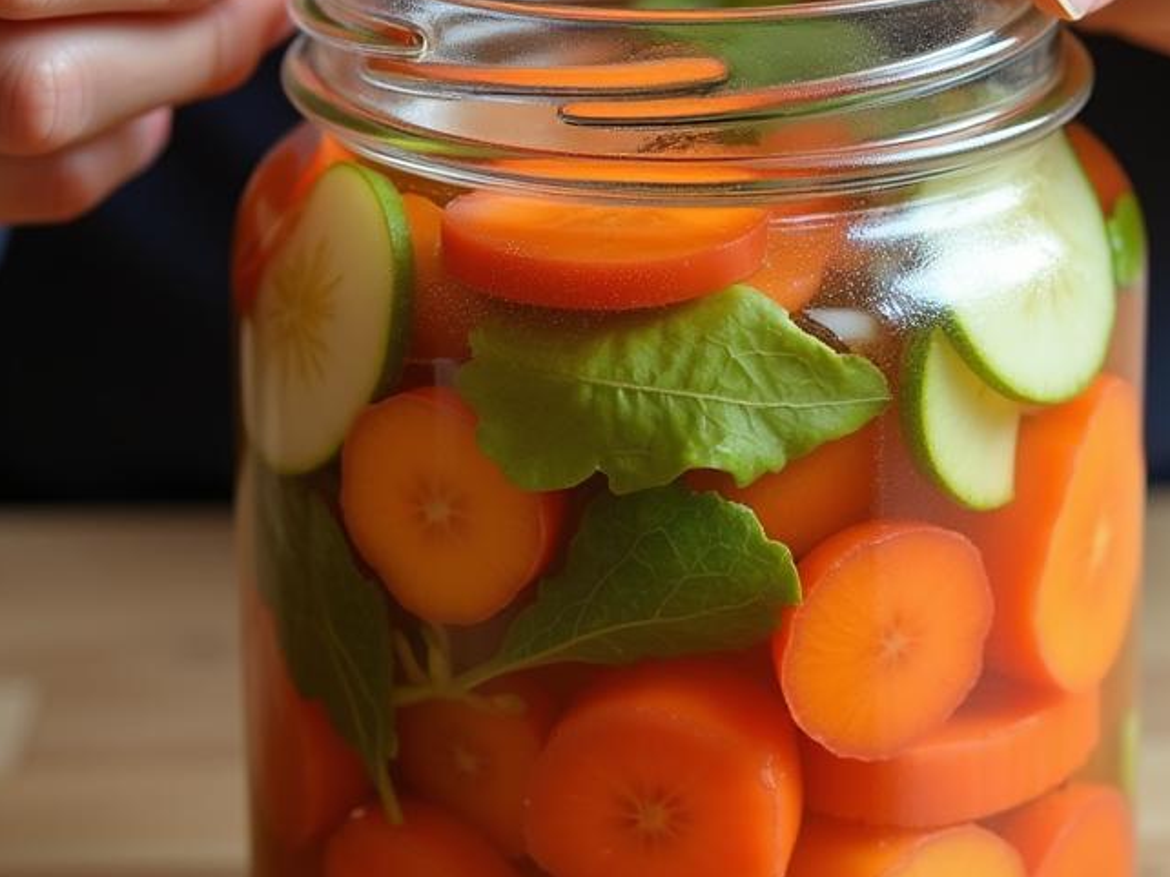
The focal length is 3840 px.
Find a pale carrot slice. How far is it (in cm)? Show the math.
Location: (1068, 538)
Opposite edges: (1046, 684), (1098, 378)
Apparent size = √((1098 - 1046)² + (684 - 378)²) = 310 px
Physical size ≈ 3.6 cm
Depth = focal length · physical size / apparent size = 3840 · 3.6 / 310 = 44.6 cm
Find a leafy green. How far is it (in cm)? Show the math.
Location: (664, 391)
Opposite edges: (469, 398), (882, 383)
Apparent size = √((882 - 469)² + (398 - 383)²) = 413 px
Physical size ≈ 4.5 cm
Depth = focal length · physical size / apparent size = 3840 · 4.5 / 413 = 41.8 cm
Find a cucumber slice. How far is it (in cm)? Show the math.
Location: (327, 319)
Opposite edges: (279, 473), (372, 170)
Apparent size = √((372 - 279)² + (473 - 170)²) = 317 px
Physical size ≈ 3.6 cm
Depth = focal length · physical size / apparent size = 3840 · 3.6 / 317 = 43.6 cm
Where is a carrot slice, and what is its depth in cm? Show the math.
Location: (596, 248)
Opposite edges: (443, 245), (764, 252)
Apparent size = √((764 - 443)² + (252 - 245)²) = 321 px
Physical size ≈ 3.5 cm
Depth = focal length · physical size / apparent size = 3840 · 3.5 / 321 = 41.9 cm
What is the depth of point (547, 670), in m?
0.425
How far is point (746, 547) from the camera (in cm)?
41.6
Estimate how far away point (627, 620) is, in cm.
41.9
